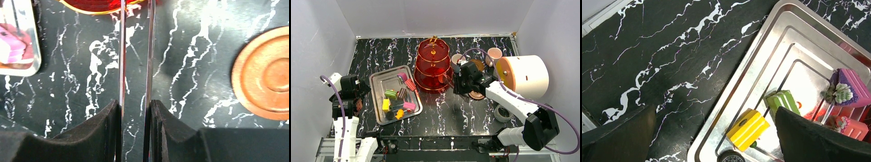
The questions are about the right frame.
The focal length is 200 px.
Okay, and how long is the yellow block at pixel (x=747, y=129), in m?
0.066

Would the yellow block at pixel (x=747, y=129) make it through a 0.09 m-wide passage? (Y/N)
Y

